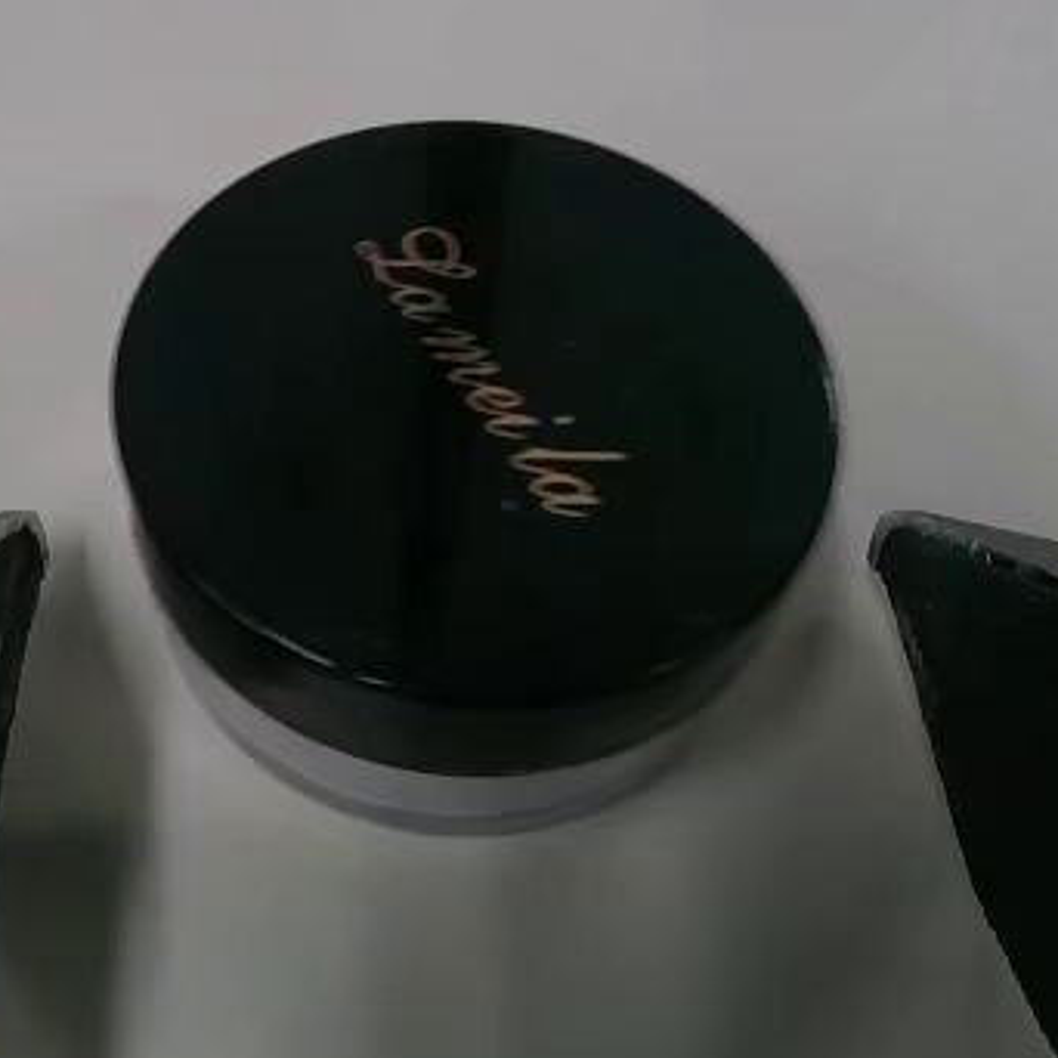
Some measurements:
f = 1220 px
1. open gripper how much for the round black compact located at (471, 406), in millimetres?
49 millimetres
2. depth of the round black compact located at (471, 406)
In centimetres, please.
8.4 centimetres
